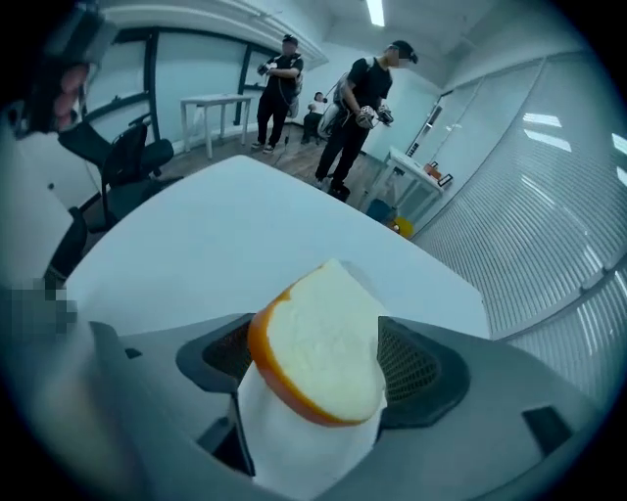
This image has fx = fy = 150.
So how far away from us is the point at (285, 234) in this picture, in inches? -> About 9.7 in from the camera.
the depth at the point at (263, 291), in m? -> I'd estimate 0.184 m.
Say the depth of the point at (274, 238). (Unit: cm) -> Somewhere near 23.7 cm.
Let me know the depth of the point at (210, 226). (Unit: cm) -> Around 21.1 cm.
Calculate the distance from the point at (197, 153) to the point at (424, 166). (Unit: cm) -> About 297.4 cm.
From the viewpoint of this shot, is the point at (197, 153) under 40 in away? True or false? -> False
